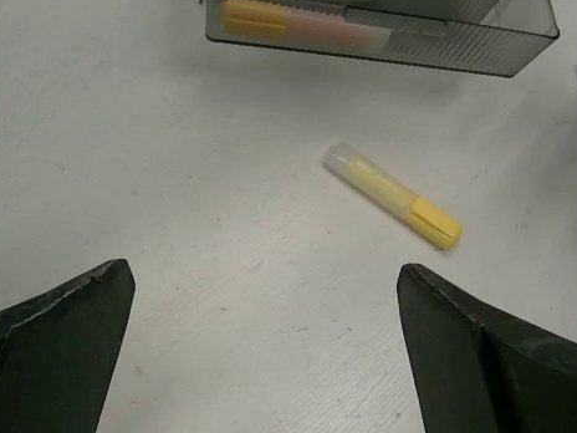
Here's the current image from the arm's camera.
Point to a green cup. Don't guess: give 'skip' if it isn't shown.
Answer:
skip
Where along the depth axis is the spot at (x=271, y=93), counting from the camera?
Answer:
Approximately 0.394 m.
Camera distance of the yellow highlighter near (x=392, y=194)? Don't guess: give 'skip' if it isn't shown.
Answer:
Approximately 0.373 m.
